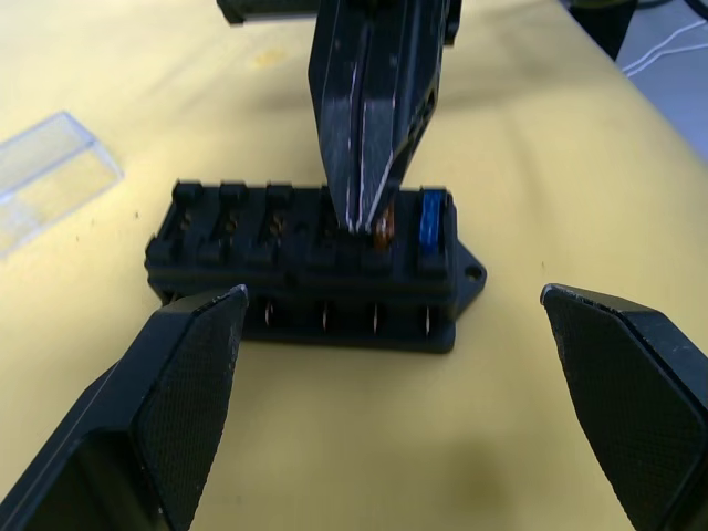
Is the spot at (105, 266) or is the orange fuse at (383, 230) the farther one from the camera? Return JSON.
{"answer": "spot at (105, 266)"}
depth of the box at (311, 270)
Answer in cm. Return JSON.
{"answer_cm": 12}
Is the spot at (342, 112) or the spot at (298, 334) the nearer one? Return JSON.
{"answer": "spot at (342, 112)"}
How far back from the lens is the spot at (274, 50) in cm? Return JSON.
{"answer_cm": 23}
